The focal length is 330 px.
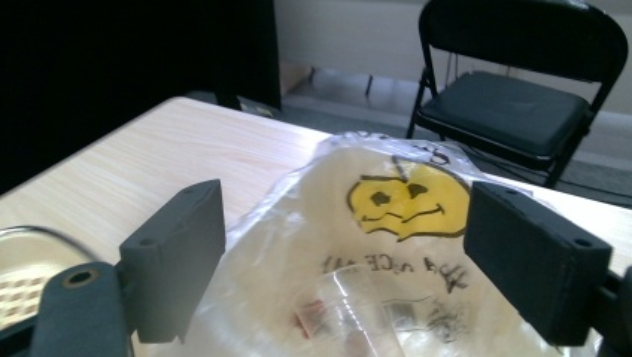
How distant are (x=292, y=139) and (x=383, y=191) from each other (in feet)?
1.013

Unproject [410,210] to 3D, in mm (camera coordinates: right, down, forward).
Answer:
(69, 23, 235)

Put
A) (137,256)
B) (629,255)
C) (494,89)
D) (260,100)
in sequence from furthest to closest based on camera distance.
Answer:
(260,100)
(494,89)
(629,255)
(137,256)

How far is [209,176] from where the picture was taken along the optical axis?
0.464m

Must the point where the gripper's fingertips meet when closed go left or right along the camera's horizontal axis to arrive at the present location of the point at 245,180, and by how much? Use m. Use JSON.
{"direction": "left", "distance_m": 0.107}

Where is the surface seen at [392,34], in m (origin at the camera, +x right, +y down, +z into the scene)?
(0.386, -0.717, 1.613)

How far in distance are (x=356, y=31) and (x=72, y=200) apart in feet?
5.189

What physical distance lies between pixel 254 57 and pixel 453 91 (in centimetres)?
77.7

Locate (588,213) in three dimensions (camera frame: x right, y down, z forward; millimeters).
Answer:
(322, 42, 379)

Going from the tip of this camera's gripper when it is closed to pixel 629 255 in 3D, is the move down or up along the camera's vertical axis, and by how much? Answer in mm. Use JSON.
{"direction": "down", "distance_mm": 74}

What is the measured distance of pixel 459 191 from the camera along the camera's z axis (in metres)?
0.211

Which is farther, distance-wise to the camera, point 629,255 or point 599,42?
point 599,42

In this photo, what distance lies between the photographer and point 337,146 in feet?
0.772

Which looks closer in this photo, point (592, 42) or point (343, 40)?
point (592, 42)

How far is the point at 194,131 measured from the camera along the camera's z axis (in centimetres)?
55.7

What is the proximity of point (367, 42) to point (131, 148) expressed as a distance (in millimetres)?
1468

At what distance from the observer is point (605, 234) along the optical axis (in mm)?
355

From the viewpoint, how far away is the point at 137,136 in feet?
1.822

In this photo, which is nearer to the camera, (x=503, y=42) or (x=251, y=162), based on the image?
(x=251, y=162)

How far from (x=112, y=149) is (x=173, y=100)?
168 millimetres

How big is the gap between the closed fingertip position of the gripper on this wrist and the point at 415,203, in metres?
0.134

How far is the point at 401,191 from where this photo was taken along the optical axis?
23.1 centimetres

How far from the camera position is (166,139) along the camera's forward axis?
0.543 metres

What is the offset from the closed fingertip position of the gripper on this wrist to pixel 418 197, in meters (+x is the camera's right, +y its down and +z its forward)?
(0.063, 0.007, 0.115)

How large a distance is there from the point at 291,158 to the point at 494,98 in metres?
0.818

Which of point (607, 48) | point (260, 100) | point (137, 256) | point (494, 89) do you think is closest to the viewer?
point (137, 256)

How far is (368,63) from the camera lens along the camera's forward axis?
1.776 metres
